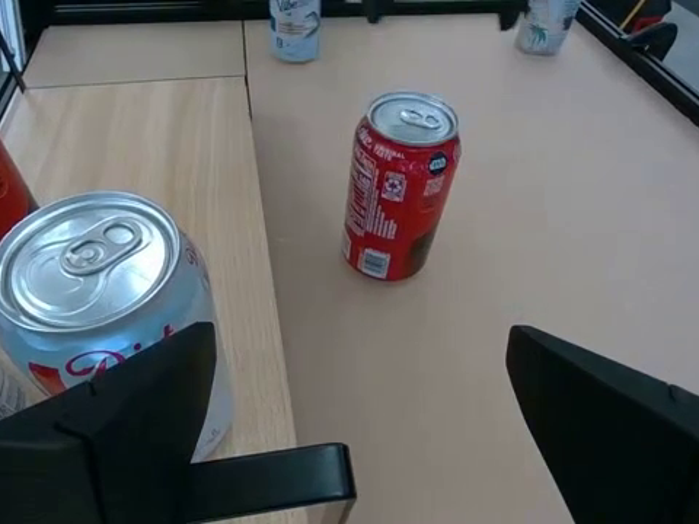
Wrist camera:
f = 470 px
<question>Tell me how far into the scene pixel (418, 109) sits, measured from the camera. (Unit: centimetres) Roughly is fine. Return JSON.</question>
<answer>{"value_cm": 29}</answer>
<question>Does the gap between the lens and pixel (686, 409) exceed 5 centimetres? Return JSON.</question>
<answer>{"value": true}</answer>
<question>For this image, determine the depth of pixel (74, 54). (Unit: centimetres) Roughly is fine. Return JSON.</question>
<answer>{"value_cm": 53}</answer>
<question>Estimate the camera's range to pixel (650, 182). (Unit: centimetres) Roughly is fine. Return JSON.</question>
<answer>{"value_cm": 47}</answer>
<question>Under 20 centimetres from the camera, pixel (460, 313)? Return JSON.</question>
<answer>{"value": false}</answer>
